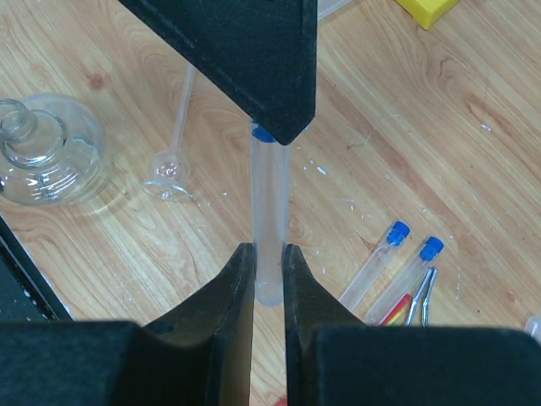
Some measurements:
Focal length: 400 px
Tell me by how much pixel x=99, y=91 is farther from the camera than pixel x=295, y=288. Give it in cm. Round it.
approximately 23 cm
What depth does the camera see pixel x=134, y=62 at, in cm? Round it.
approximately 34 cm
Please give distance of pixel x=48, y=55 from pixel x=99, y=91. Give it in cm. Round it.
approximately 5 cm
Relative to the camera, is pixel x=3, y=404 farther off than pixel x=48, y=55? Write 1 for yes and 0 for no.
0
